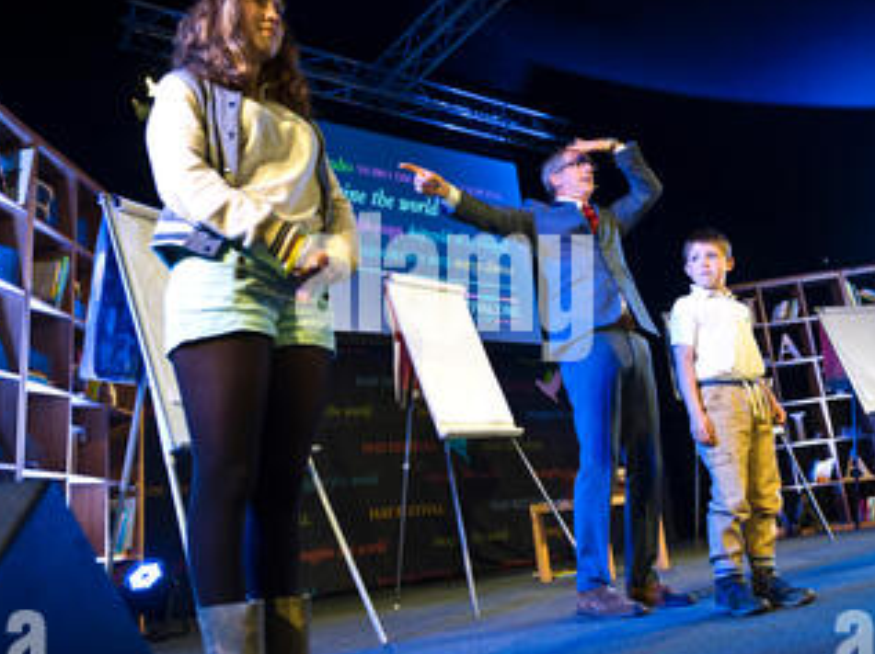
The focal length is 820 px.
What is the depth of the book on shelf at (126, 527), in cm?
371.2
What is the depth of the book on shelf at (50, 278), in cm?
389.6
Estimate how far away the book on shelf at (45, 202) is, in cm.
389.3
